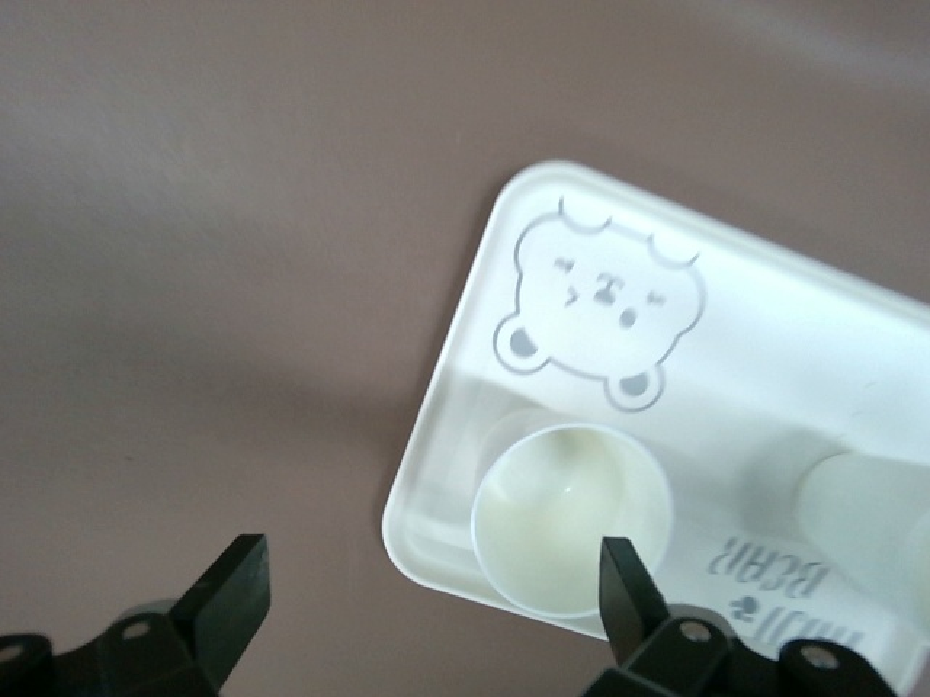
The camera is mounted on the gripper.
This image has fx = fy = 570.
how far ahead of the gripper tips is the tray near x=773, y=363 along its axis Approximately 13.9 centimetres
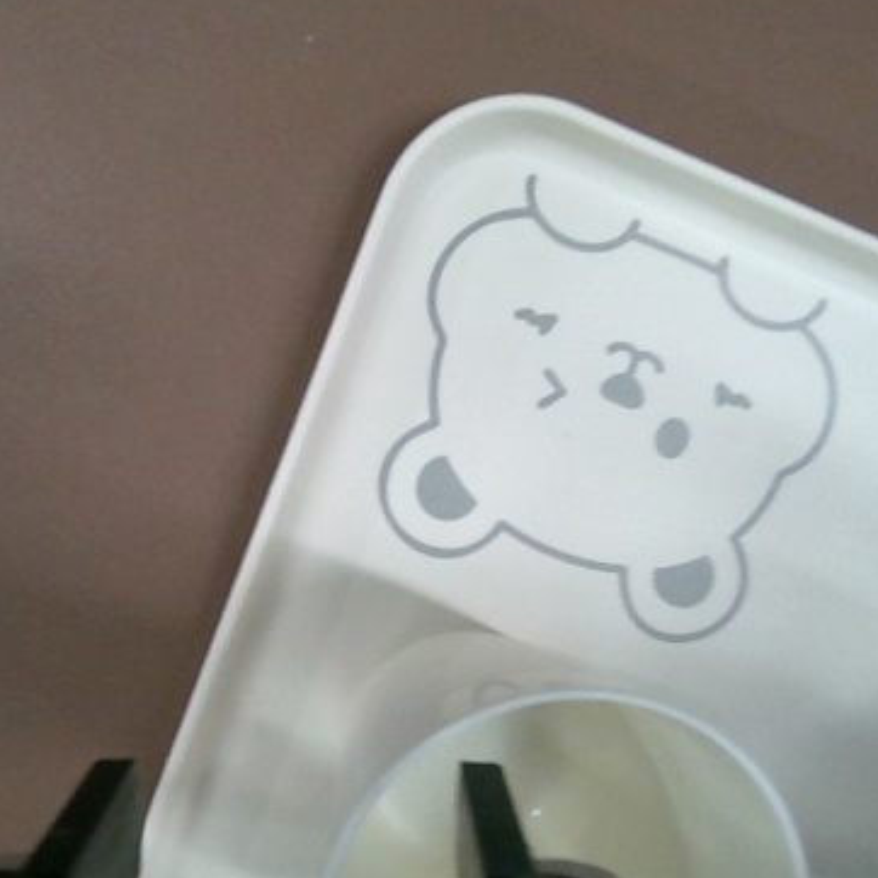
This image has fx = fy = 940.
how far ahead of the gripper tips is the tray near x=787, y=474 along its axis Approximately 6.8 centimetres
